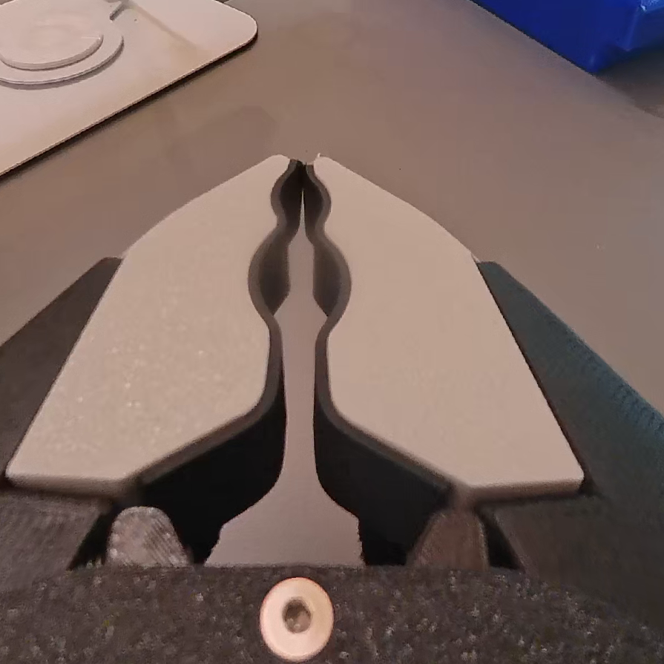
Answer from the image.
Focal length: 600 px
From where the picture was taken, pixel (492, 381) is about 0.079 meters away.
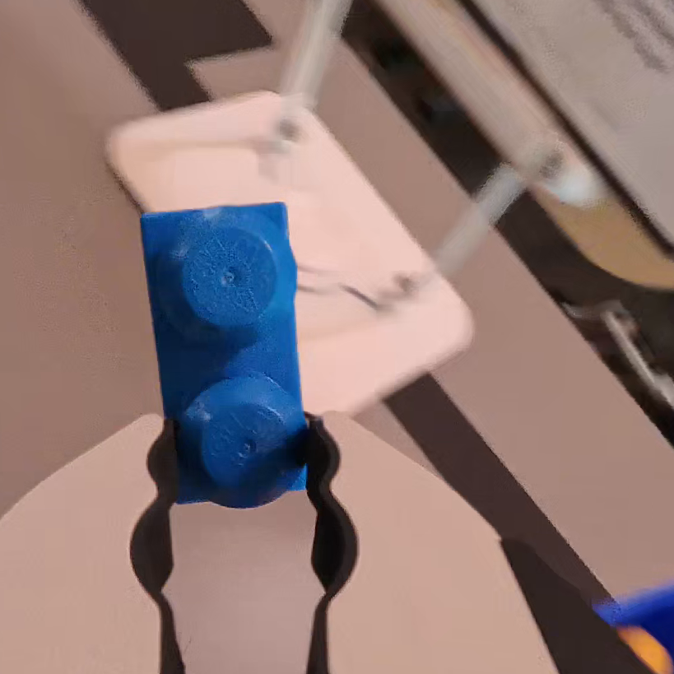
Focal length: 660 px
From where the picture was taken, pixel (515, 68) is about 0.303 meters away.
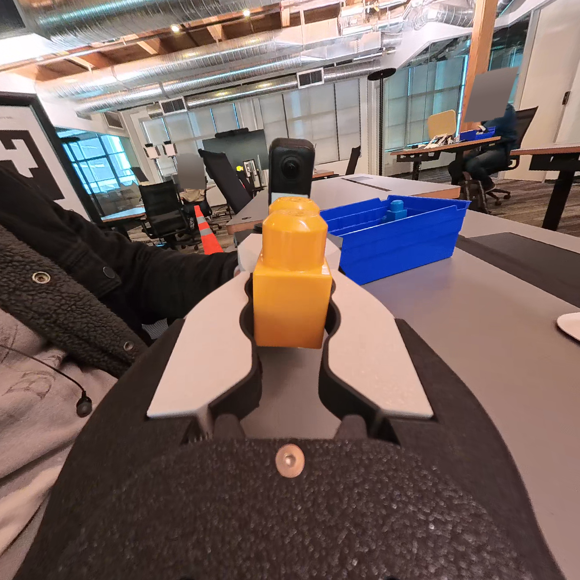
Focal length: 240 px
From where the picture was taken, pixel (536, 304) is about 0.312 meters away.
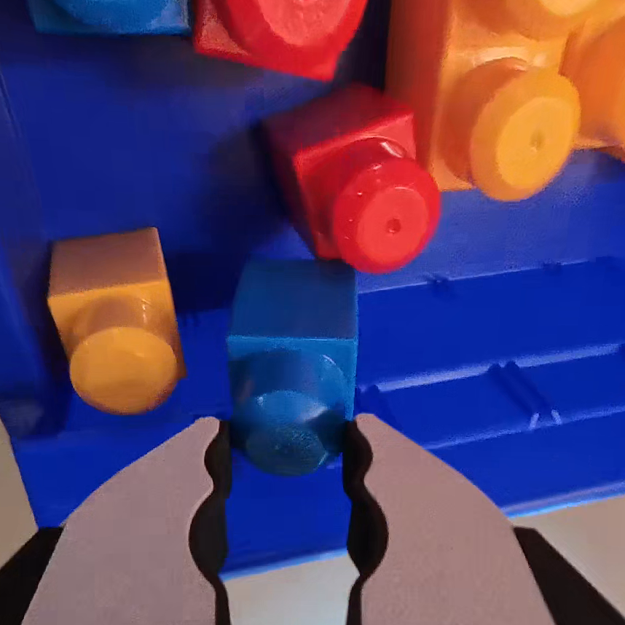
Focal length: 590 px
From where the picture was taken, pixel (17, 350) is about 0.144 meters away.
